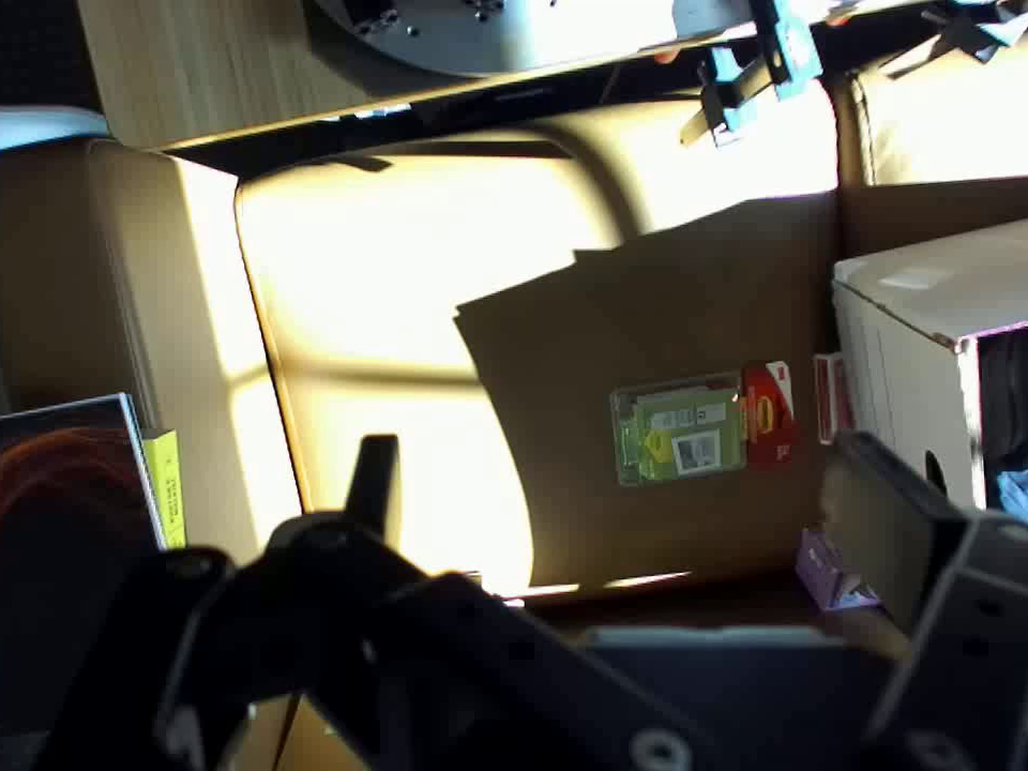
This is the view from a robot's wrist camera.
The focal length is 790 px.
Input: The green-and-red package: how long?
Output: Roughly 17.2 cm.
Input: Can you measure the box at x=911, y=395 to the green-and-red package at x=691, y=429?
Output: Roughly 20.2 cm.
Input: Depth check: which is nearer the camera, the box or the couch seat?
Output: The box.
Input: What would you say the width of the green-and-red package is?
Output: Roughly 9.4 cm.
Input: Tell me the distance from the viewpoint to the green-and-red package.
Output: Roughly 74.2 cm.
